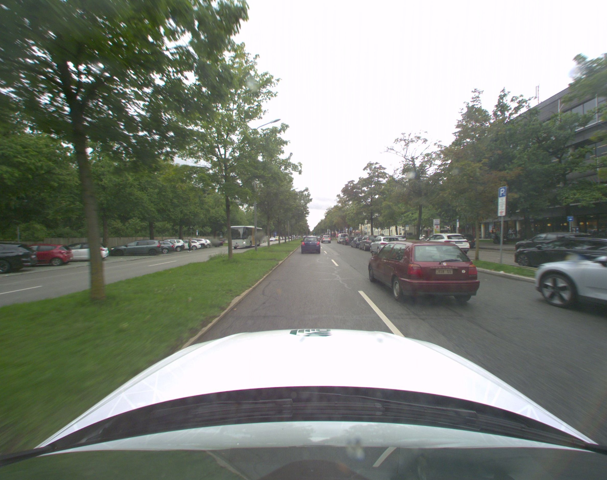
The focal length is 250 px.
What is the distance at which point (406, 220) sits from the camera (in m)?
58.8

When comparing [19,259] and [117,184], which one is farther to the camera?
[117,184]

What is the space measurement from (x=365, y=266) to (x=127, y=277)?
1042 centimetres

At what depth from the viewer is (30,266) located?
14.7 metres

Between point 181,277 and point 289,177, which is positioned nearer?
point 181,277

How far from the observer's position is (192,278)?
830 centimetres

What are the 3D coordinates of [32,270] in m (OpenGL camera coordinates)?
(-16.53, -1.84, -15.51)

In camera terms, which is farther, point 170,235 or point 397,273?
point 170,235

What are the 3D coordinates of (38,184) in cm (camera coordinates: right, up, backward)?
(-1886, 393, -1792)

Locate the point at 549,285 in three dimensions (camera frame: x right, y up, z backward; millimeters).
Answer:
(5469, -993, -5485)

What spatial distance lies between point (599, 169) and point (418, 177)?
1258 centimetres

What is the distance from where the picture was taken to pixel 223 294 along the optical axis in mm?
5957

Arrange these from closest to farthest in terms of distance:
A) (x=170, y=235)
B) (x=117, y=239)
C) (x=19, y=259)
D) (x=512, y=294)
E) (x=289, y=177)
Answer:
(x=512, y=294) < (x=289, y=177) < (x=19, y=259) < (x=117, y=239) < (x=170, y=235)

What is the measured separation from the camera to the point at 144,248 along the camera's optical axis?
86.0ft

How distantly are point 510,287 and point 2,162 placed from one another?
27.0 meters

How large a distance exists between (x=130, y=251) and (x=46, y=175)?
33.1ft

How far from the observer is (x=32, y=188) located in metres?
18.6

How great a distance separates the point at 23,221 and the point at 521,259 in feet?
158

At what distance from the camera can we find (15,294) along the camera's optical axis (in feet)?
26.0

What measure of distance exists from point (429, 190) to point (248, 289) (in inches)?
614

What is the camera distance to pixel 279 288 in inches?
292

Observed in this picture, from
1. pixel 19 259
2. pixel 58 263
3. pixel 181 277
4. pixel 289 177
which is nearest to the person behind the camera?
pixel 181 277

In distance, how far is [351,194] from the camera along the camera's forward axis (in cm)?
3141
